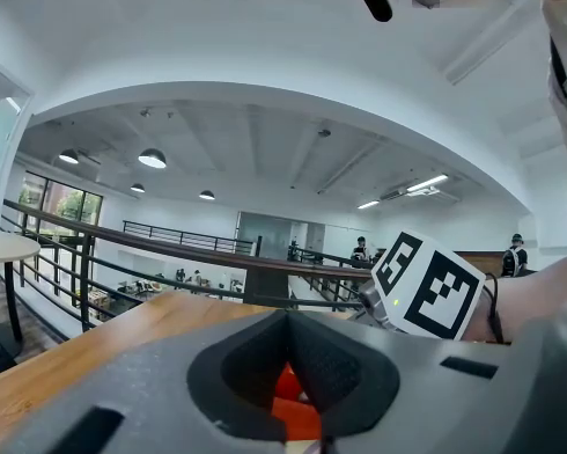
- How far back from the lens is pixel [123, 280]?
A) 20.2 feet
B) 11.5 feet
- A
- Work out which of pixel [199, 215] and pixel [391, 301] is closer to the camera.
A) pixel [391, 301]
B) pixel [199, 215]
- A
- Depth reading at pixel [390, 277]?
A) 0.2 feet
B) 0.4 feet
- B
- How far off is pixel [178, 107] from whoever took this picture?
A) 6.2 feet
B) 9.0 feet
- B
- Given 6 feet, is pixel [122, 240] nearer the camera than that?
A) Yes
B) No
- A
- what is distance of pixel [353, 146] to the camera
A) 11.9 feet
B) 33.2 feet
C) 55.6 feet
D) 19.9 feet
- A
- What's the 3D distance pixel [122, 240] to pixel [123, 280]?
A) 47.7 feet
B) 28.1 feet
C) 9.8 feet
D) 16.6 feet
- B
